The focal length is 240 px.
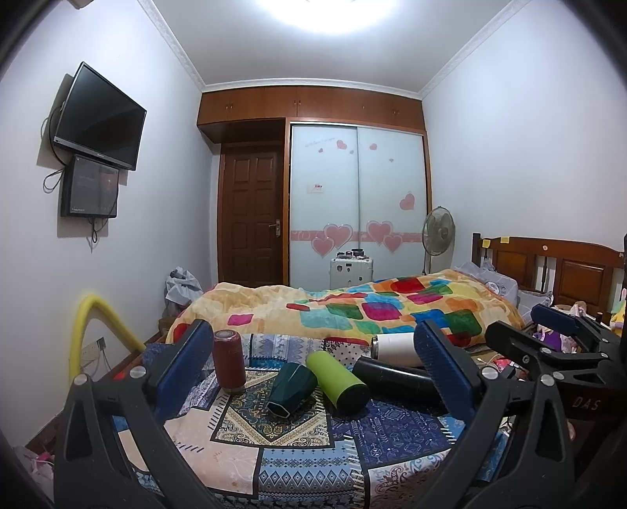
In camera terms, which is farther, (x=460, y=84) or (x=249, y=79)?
(x=249, y=79)

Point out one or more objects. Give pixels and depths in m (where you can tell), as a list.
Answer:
- red flask (229, 362): 0.385 m
- patterned cloth (298, 462)
- dark green cup (292, 388): 0.349 m
- lime green cup (337, 377): 0.378 m

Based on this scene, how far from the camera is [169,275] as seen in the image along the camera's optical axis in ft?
5.93

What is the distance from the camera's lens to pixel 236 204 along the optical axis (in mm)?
2863

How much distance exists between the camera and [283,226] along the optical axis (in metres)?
2.30

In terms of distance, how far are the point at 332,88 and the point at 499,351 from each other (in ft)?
9.17

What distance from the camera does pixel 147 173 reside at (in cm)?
140.8

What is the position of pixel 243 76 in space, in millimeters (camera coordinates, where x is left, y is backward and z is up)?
(764, -2005, 1889)

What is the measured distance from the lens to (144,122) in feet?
4.02

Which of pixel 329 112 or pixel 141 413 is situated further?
pixel 329 112

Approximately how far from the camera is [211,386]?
1.338ft

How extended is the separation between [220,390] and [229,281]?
8.838 ft

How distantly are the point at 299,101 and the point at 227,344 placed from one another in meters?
2.51

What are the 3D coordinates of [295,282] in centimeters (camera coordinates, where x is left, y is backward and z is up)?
(18.8, -237.3, -30.1)

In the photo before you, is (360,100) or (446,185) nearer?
(446,185)

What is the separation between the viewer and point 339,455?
24.3cm

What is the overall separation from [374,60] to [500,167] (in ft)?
4.95

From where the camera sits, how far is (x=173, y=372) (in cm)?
7.1
